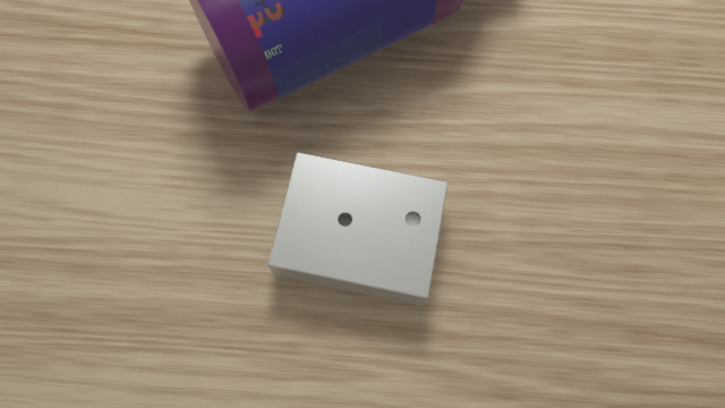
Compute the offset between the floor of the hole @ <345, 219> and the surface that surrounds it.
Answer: approximately 0.009 m
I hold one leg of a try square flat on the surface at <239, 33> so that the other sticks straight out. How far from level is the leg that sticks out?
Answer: approximately 58 degrees
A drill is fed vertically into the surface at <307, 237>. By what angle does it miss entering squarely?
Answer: approximately 0 degrees
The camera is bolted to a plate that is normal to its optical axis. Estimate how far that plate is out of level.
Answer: approximately 18 degrees
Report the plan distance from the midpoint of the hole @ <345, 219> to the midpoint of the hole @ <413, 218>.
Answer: approximately 0.030 m
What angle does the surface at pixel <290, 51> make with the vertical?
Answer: approximately 30 degrees
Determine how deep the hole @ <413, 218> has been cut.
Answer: approximately 0.004 m
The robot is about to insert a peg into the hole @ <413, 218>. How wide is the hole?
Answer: approximately 0.007 m
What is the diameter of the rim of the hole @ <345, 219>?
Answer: approximately 0.007 m
